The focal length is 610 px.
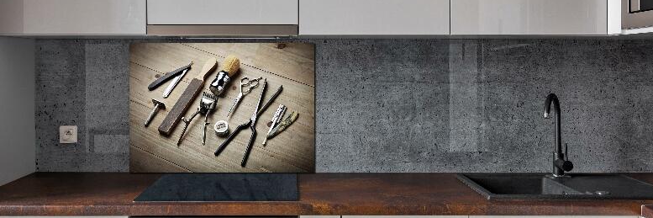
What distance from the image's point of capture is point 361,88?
8.34ft

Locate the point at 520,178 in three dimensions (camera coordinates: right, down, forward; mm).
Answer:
(770, 274, 2455)

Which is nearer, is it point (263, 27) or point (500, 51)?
point (263, 27)

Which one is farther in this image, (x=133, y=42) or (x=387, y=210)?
(x=133, y=42)

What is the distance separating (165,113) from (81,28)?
1.73 feet

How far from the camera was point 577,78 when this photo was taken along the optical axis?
257 cm

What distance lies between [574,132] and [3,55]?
2260 millimetres

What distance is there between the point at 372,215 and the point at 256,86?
876mm

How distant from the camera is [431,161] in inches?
101

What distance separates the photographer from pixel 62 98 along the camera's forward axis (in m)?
2.48

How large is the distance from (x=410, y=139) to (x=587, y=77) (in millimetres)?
769

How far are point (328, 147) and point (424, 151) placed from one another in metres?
0.40

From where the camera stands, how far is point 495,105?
2.56 metres

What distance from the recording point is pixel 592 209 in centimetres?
187

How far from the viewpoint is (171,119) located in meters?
2.49

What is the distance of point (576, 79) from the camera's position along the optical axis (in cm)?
257

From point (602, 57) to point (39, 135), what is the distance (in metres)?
2.36

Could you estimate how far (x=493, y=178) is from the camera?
2.45 meters

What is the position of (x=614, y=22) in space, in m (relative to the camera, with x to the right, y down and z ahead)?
(1.01, -0.30, 2.19)

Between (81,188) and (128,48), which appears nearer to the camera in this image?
(81,188)

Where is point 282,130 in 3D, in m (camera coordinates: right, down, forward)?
(-0.18, 0.09, 2.51)
